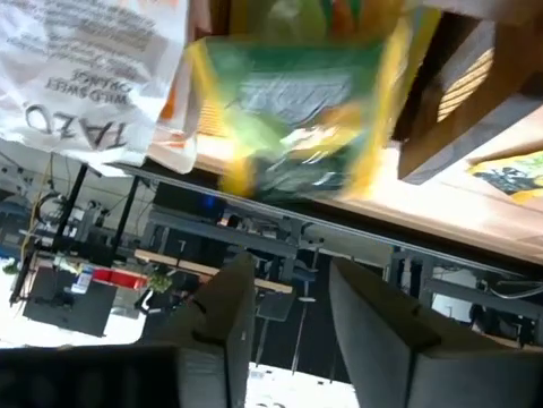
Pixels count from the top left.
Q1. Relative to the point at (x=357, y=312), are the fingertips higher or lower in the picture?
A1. The fingertips are higher in the picture.

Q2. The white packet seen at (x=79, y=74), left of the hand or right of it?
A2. Left, judging by the image.

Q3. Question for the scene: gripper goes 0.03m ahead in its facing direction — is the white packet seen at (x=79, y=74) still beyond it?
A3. No

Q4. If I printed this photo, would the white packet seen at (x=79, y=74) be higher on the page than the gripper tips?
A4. Yes.

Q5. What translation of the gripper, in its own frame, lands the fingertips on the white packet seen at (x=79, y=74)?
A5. Move the gripper 0.063m to the left, 0.056m up and 0.015m forward.

